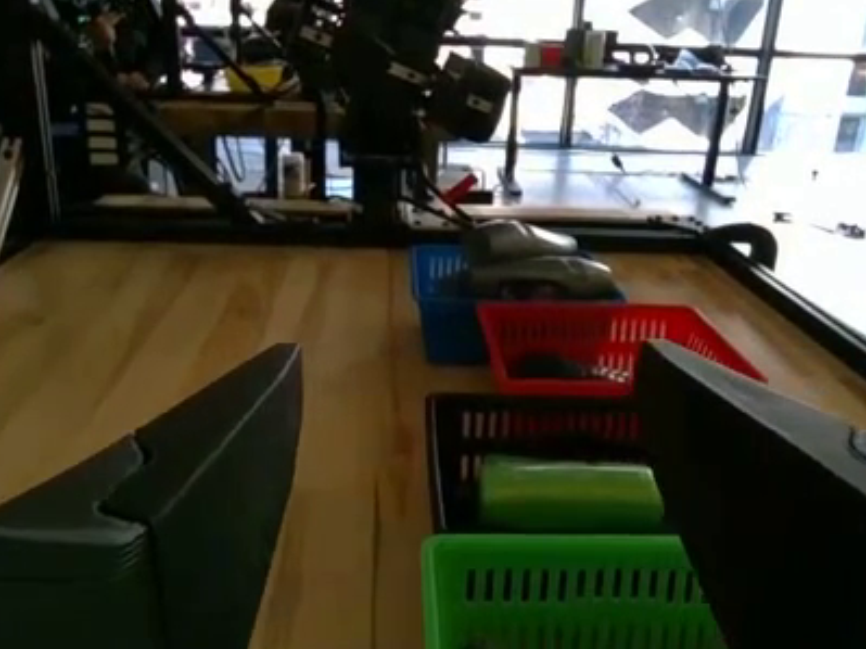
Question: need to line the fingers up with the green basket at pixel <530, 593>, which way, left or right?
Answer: Right

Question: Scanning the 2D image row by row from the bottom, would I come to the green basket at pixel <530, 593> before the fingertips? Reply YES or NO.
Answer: YES

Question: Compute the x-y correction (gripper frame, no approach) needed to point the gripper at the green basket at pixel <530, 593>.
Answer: 34 millimeters to the right; 166 millimeters down

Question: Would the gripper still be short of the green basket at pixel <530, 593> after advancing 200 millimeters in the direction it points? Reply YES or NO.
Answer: NO

